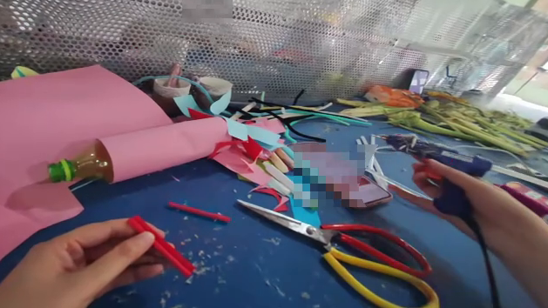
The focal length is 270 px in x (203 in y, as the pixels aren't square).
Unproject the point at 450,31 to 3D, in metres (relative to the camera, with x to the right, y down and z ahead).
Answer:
(0.613, -0.566, 0.960)

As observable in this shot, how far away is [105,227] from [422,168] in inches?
13.82

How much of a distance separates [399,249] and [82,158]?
36.4 cm

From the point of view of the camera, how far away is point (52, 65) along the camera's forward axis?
0.371m

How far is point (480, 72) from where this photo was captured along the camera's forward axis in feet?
4.031

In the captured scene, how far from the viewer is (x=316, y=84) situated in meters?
0.781

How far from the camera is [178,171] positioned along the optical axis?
0.360m

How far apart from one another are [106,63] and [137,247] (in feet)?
1.727

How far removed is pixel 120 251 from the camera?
19.9 cm

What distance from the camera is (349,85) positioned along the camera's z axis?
840 millimetres

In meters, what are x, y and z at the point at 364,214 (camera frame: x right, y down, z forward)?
(0.110, 0.096, 0.408)

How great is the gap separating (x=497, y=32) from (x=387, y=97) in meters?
0.642

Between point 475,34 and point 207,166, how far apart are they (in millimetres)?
1199

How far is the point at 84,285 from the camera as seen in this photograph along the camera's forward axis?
0.174 meters

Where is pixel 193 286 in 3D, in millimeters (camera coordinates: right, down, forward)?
(-68, 140, 258)

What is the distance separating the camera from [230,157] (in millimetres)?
415

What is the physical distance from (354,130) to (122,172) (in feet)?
1.701

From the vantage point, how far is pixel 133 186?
0.319 meters
